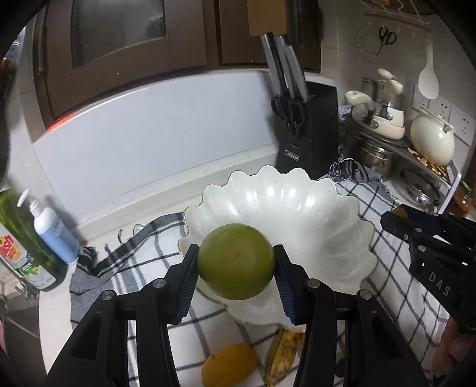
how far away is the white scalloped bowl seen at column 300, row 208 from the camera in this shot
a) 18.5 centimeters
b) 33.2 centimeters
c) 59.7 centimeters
b)
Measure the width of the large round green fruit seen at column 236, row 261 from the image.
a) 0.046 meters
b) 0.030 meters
a)
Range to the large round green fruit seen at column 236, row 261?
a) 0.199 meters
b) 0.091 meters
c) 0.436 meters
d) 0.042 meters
b)
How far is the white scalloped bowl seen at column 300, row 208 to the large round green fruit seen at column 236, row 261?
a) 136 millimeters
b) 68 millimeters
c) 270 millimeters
c)
